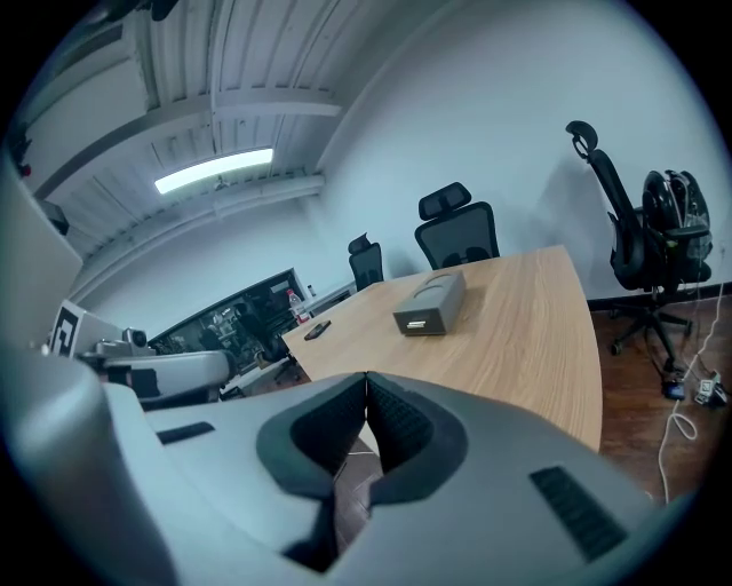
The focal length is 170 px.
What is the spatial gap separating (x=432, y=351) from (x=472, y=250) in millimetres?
937

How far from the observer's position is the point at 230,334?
238.4 centimetres

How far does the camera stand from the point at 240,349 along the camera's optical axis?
246.3 centimetres

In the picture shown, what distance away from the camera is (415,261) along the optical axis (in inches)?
76.07

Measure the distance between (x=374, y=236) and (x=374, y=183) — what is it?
66.5 cm

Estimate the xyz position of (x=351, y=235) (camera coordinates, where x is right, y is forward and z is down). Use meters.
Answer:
(-0.224, 2.580, -0.850)

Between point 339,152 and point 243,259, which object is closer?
point 339,152

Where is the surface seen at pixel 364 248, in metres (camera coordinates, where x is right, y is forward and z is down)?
(-0.022, 1.833, -0.449)

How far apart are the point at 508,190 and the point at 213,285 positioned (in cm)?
371.2

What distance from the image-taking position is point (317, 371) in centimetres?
42.3

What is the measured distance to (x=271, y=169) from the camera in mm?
2306

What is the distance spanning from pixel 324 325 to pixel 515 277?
75.0 centimetres

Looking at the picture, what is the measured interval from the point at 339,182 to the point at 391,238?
117.0cm

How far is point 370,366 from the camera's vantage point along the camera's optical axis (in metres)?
0.354

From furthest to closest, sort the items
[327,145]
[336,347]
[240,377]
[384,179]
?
[240,377] → [327,145] → [384,179] → [336,347]

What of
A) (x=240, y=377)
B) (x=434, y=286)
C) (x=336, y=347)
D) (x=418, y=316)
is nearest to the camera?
(x=418, y=316)

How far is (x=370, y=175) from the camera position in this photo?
182.1cm

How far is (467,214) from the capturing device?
0.955 m

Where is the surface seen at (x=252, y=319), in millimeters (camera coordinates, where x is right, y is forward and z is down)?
(-1299, 1751, 335)

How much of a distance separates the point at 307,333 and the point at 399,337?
54.9 centimetres

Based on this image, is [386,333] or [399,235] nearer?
[386,333]

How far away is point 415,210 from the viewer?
1.635m

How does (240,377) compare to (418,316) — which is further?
(240,377)
